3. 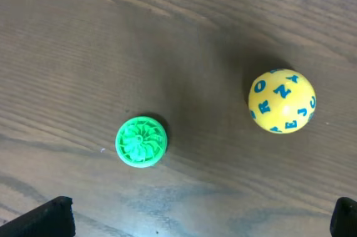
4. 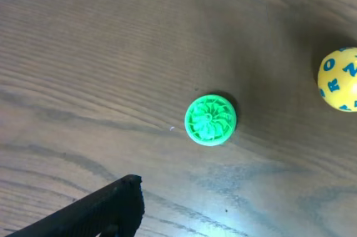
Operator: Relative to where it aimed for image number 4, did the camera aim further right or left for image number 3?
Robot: right
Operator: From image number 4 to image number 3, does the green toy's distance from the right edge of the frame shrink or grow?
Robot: grow
